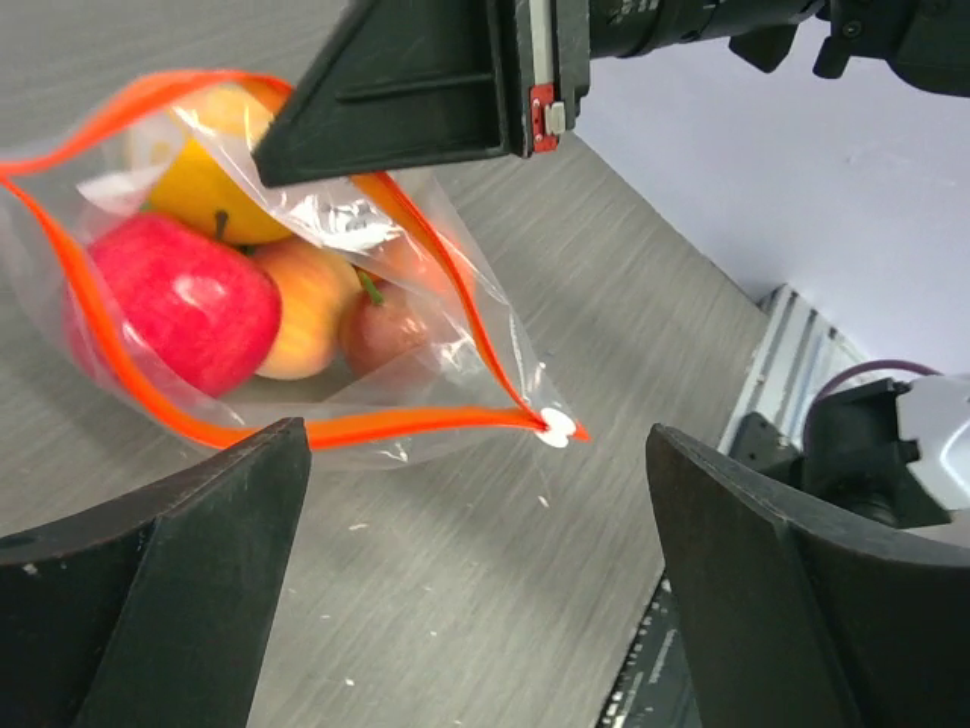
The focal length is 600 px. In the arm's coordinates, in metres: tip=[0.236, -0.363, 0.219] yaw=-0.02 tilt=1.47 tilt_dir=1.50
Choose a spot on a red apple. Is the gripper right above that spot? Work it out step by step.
Red apple: pixel (193, 299)
Going straight down, the gripper lands at: (302, 591)
Gap right in the picture ≈ -0.078 m
Gap up in the picture ≈ 0.070 m
Picture right, in the arm's axes = (cos(yaw), sin(yaw)) = (cos(-0.02), sin(-0.02)) = (1.000, -0.020)
Picture up, in the arm's axes = (-sin(yaw), cos(yaw)) = (0.020, 1.000)
Move = gap right × picture right + gap up × picture up = -0.078 × (1.000, -0.020) + 0.070 × (0.020, 1.000) = (-0.077, 0.072) m
Goal = tip + move = (0.236, -0.363) + (-0.077, 0.072) = (0.159, -0.291) m
Distance to move = √((-0.077)² + 0.072²) = 0.105 m
Lined up (within 0.02 m)? 0.105 ≥ 0.02, so no
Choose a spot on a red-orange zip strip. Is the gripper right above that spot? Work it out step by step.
Red-orange zip strip: pixel (153, 91)
Going straight down, the gripper lands at: (302, 591)
Gap right in the picture ≈ -0.100 m
Gap up in the picture ≈ 0.091 m
Picture right, in the arm's axes = (cos(yaw), sin(yaw)) = (cos(-0.02), sin(-0.02)) = (1.000, -0.020)
Picture up, in the arm's axes = (-sin(yaw), cos(yaw)) = (0.020, 1.000)
Move = gap right × picture right + gap up × picture up = -0.100 × (1.000, -0.020) + 0.091 × (0.020, 1.000) = (-0.098, 0.093) m
Goal = tip + move = (0.236, -0.363) + (-0.098, 0.093) = (0.138, -0.270) m
Distance to move = √((-0.098)² + 0.093²) = 0.135 m
Lined up (within 0.02 m)? 0.135 ≥ 0.02, so no
